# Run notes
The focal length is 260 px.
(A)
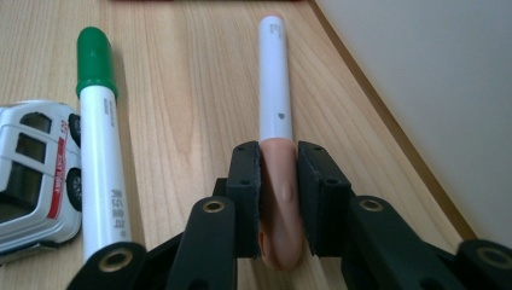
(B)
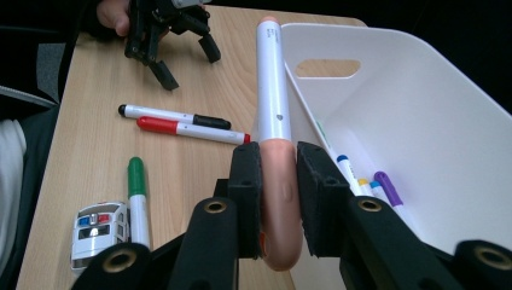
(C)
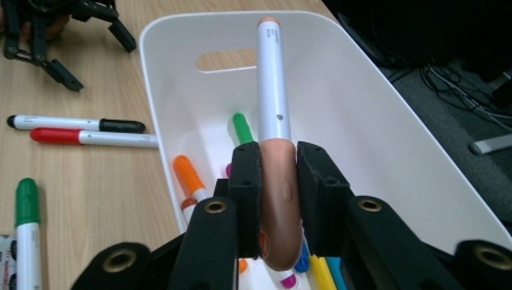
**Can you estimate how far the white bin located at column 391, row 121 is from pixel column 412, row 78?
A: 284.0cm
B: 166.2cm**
B

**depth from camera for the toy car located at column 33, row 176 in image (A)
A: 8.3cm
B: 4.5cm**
A

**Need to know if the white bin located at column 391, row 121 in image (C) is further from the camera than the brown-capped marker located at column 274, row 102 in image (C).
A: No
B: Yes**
B

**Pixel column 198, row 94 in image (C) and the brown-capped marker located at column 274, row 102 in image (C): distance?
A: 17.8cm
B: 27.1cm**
A

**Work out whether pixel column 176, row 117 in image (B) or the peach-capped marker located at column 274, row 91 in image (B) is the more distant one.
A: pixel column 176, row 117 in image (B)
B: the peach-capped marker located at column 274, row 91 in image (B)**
A

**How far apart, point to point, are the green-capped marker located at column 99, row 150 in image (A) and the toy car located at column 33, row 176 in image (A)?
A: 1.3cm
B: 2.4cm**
B

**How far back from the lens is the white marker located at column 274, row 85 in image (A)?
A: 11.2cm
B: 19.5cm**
A

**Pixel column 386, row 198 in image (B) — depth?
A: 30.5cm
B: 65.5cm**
A

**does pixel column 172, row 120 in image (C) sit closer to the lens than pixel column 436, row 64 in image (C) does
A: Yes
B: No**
A

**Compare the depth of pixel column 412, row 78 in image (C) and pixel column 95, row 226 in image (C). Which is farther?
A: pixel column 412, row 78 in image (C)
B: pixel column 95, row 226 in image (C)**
A

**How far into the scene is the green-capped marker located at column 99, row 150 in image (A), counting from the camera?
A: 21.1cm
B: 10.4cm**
B

